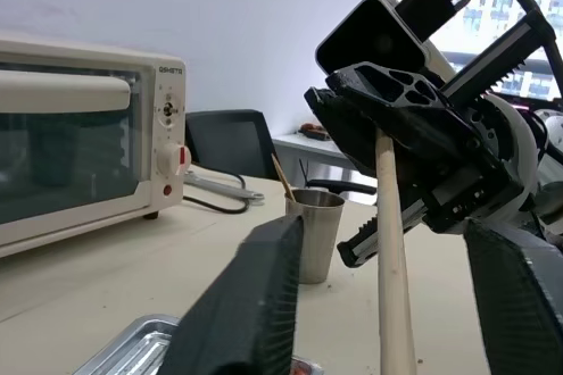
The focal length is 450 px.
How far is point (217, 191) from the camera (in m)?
0.73
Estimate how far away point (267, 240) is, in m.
0.08
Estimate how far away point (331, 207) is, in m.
0.46
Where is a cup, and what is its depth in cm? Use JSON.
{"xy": [320, 207], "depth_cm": 45.3}
